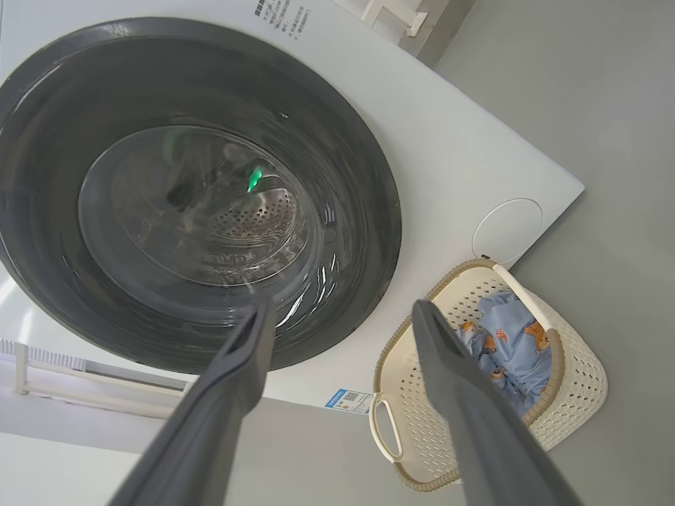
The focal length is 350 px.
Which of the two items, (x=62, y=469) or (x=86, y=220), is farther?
(x=62, y=469)

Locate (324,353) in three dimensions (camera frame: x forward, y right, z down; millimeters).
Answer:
(572, -22, 163)

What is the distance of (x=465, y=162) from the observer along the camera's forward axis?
0.418 metres

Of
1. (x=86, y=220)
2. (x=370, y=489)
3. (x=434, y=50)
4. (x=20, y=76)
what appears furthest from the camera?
(x=434, y=50)

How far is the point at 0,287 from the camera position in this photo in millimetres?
417

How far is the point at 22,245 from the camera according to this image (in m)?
0.378

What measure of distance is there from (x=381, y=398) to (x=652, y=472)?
31.5 cm

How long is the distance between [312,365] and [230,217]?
28.5cm

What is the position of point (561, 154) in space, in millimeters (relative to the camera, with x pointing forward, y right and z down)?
(546, 352, -155)

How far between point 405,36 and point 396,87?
87.6 centimetres

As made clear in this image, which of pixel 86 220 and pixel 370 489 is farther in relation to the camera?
pixel 370 489

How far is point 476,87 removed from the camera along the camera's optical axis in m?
0.800

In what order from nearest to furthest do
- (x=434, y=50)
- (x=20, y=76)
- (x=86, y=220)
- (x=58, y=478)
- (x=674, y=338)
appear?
1. (x=20, y=76)
2. (x=674, y=338)
3. (x=86, y=220)
4. (x=434, y=50)
5. (x=58, y=478)

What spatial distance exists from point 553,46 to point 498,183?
40.4 centimetres

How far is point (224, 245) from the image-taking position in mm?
490

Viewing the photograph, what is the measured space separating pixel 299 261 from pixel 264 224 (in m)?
0.071

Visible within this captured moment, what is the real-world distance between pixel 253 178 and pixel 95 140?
168 millimetres

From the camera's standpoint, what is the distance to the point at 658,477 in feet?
1.060

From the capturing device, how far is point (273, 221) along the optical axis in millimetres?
476

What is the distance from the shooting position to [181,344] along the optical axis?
50.0 cm

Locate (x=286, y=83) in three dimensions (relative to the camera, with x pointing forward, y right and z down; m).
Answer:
(0.298, -0.044, -0.147)

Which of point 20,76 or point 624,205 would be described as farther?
point 624,205

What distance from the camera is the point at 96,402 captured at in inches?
57.69
